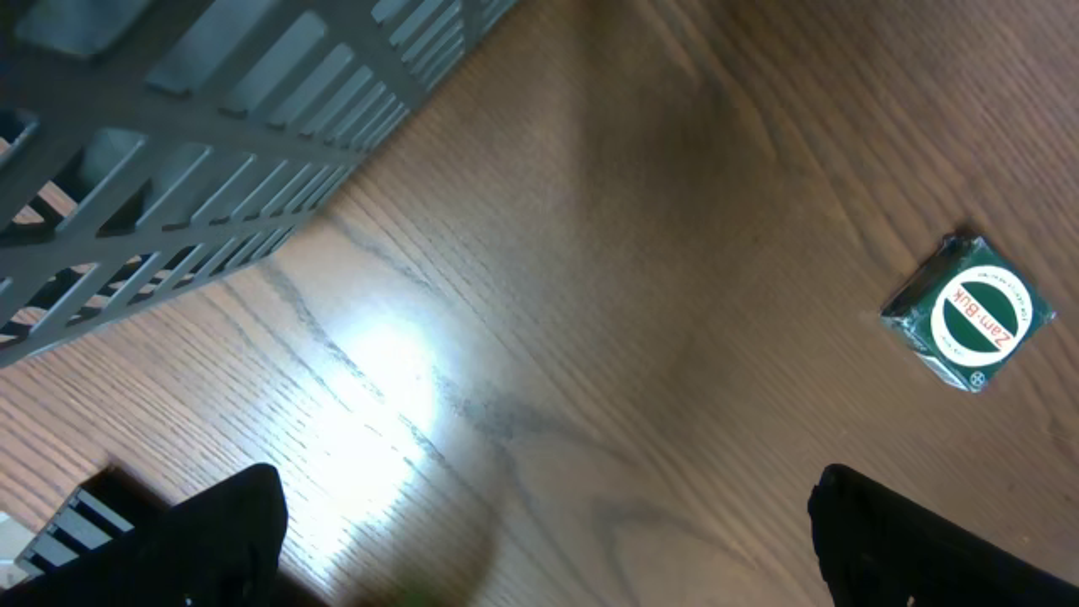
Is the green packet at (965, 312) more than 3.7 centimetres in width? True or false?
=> true
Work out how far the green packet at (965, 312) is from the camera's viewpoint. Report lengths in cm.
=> 30.1 centimetres
